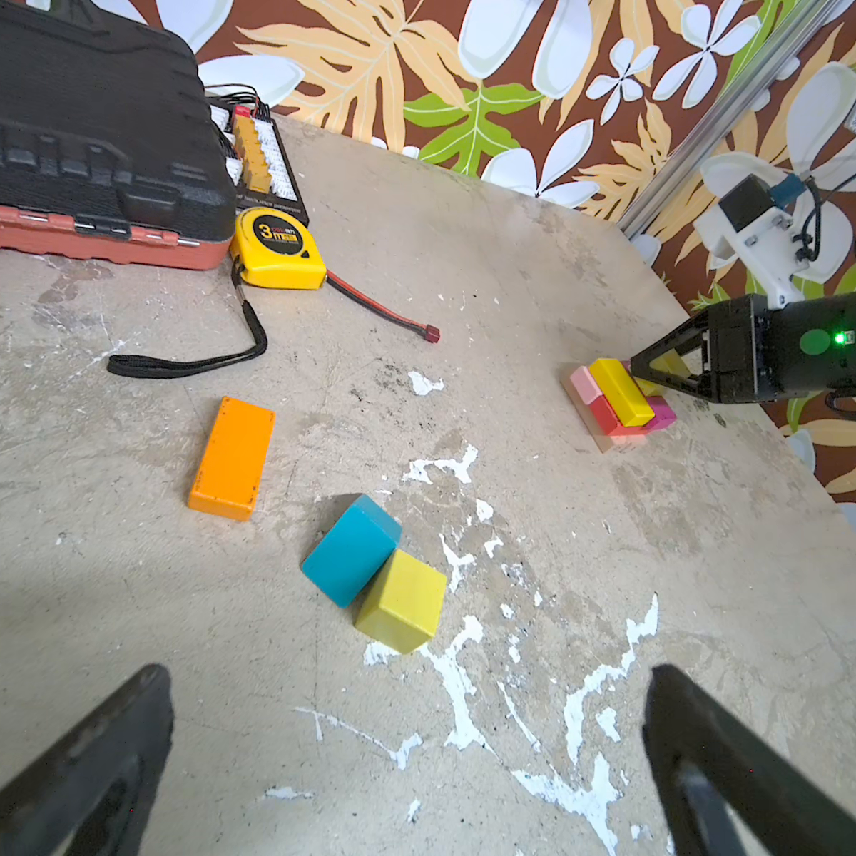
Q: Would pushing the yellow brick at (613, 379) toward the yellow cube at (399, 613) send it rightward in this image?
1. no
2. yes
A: 1
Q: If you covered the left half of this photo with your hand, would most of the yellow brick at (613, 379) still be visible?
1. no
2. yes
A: 2
